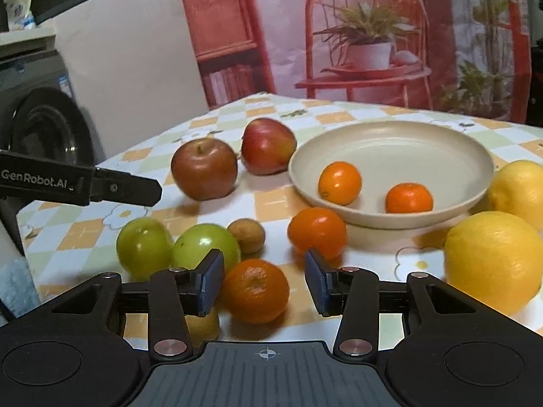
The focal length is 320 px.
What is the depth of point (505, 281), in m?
0.11
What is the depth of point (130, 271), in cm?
20.6
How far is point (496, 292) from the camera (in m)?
0.12
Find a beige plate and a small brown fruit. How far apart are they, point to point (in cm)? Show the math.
Beige plate: at (438, 139), depth ≈ 31.4 cm
Small brown fruit: at (246, 234), depth ≈ 22.5 cm
Difference across the image ≈ 22.6 cm
Depth difference = 31.4 - 22.5 = 8.9 cm
Distance = sqrt(difference across the image^2 + depth difference^2) = sqrt(22.6^2 + 8.9^2) = 24.3 cm
